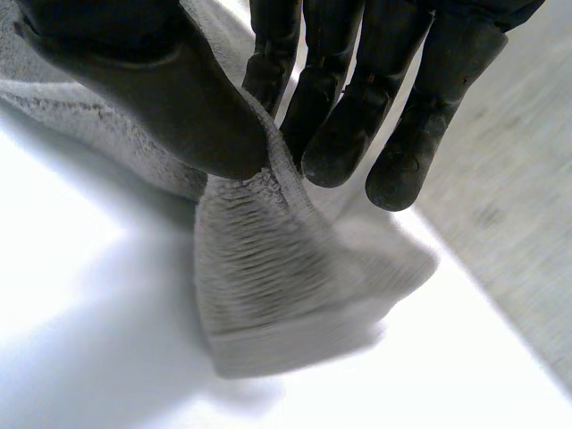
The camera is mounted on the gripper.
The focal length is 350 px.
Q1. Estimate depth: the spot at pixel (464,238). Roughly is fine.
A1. ~0.49 m

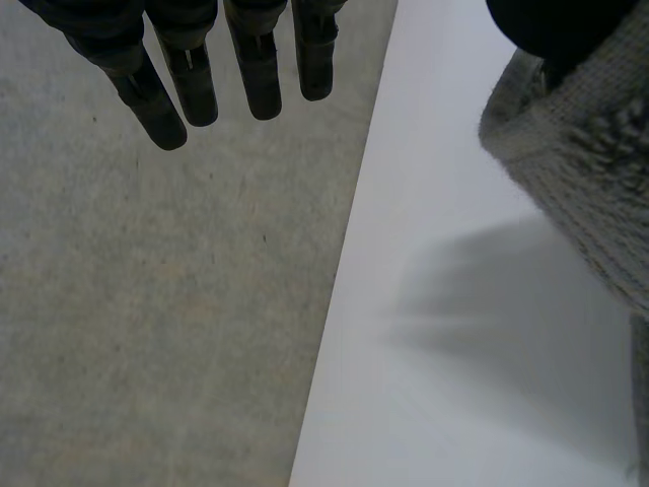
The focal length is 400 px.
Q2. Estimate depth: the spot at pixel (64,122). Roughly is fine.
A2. ~0.43 m

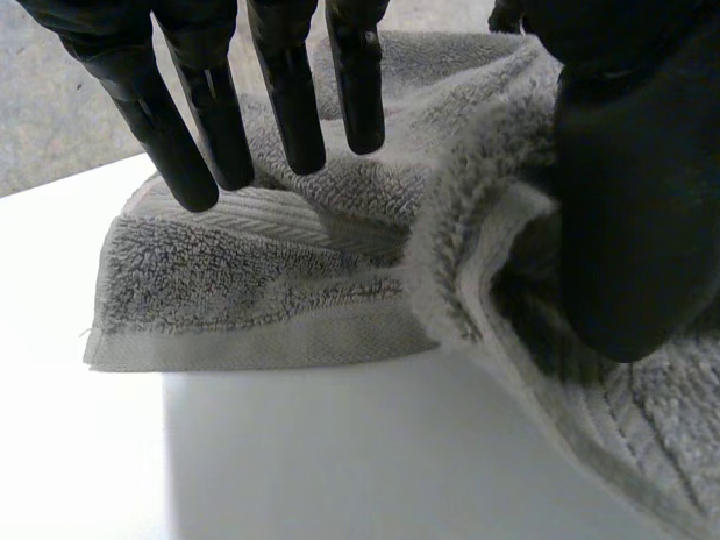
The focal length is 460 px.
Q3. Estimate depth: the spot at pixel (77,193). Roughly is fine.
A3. ~0.56 m

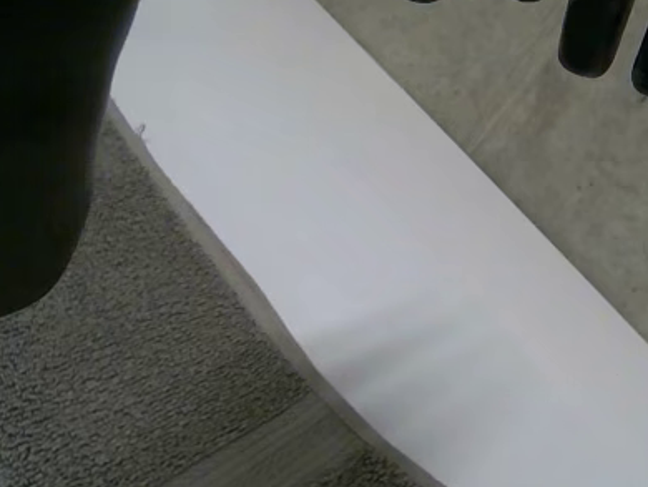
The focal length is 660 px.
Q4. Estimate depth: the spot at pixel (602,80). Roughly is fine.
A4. ~0.54 m

